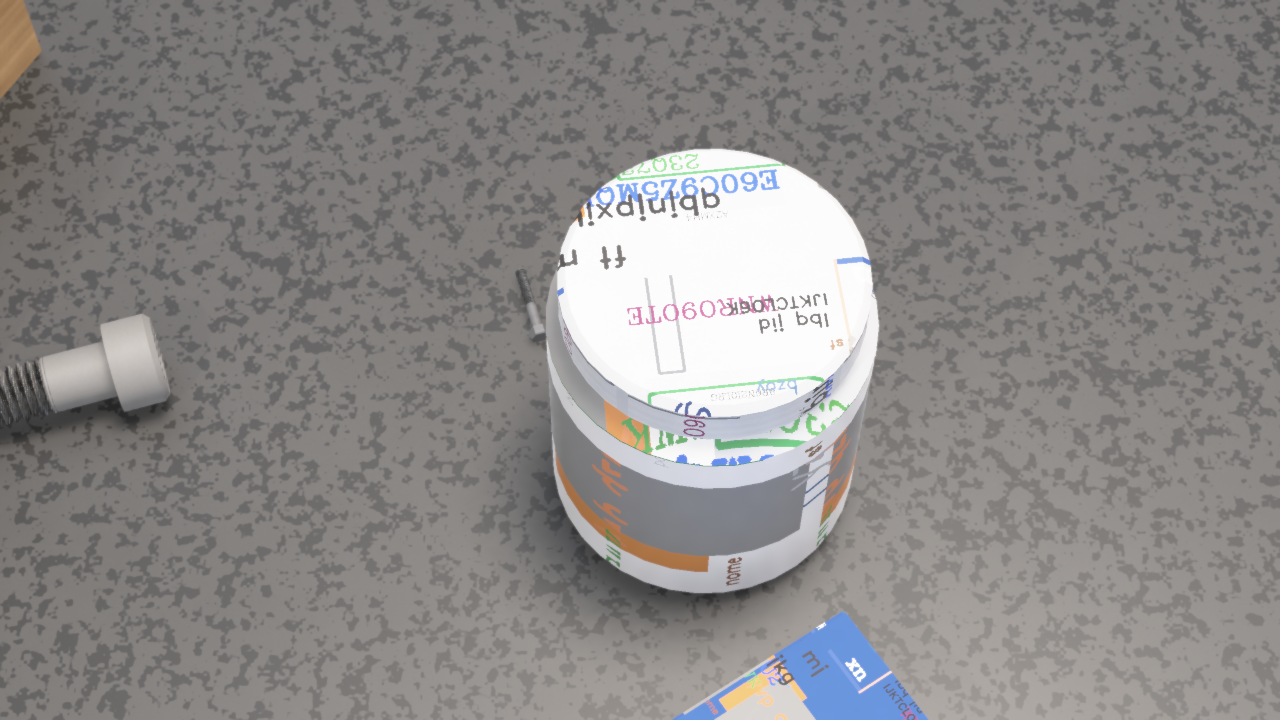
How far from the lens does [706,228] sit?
540 millimetres

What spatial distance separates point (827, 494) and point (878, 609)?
0.04 m

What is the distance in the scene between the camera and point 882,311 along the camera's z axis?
2.115 ft

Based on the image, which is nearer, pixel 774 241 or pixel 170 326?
pixel 774 241

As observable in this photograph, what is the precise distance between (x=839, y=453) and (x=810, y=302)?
4.8 centimetres

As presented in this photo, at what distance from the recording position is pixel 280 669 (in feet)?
1.93

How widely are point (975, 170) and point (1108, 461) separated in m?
0.10

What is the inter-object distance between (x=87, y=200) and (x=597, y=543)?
190 mm

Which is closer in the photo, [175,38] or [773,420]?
[773,420]

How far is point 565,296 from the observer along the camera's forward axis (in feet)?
1.74

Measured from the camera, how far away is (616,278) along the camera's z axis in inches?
20.98

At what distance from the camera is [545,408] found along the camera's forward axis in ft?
2.06

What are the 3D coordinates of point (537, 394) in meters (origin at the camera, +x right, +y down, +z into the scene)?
(-0.029, 0.010, 0.631)

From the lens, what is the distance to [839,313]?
1.734 feet

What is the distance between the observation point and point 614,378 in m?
0.52

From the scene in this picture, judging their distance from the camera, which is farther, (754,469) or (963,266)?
(963,266)

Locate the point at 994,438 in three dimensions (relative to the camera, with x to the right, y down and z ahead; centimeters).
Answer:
(9.8, 2.2, 62.5)
